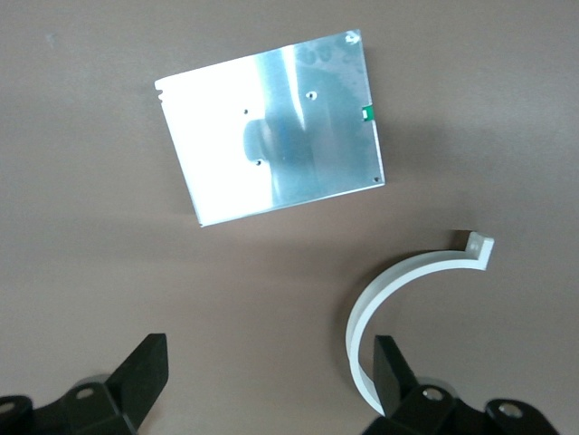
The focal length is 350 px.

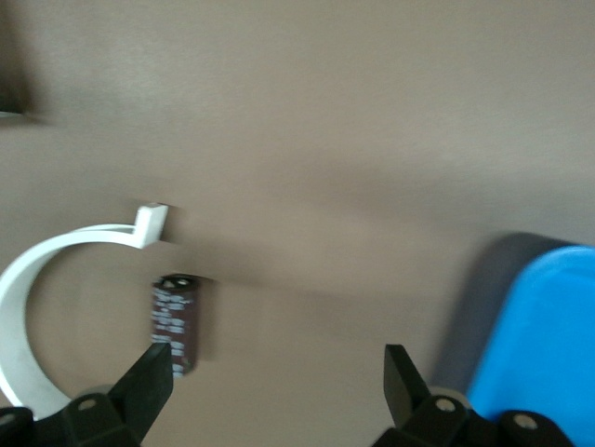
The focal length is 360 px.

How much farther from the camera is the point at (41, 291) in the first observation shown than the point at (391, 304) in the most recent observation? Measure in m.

0.045 m

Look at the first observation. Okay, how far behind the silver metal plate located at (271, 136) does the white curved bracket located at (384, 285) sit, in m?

0.049 m

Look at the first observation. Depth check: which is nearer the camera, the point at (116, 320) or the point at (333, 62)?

the point at (333, 62)

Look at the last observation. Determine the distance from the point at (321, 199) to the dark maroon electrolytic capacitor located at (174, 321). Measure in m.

0.119 m

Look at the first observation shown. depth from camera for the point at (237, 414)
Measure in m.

0.336 m

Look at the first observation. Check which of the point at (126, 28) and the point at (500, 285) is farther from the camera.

the point at (500, 285)

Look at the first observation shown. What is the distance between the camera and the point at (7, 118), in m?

0.259 m

